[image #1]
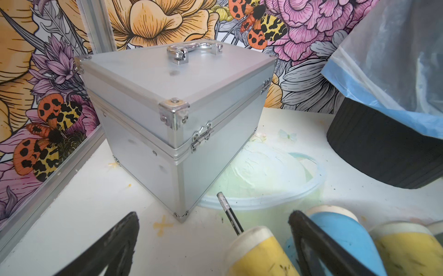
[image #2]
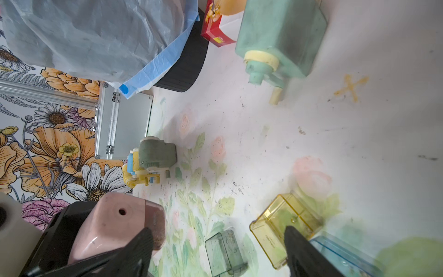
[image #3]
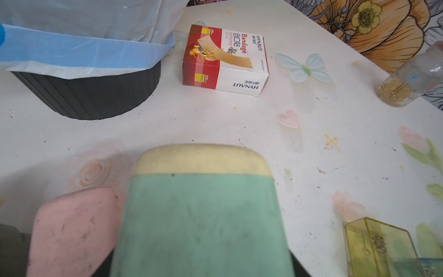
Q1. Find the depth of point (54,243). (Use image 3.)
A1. 10.3 cm

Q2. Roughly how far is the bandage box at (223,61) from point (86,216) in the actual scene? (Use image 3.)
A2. 24.6 cm

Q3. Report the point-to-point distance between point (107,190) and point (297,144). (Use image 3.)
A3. 24.6 cm

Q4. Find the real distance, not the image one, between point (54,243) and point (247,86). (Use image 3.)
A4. 27.1 cm

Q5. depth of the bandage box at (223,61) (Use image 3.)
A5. 27.5 cm

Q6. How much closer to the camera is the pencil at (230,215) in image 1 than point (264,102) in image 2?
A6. 7.1 cm

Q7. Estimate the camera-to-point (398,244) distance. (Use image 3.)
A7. 21.9 cm

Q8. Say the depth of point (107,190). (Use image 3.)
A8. 12.5 cm

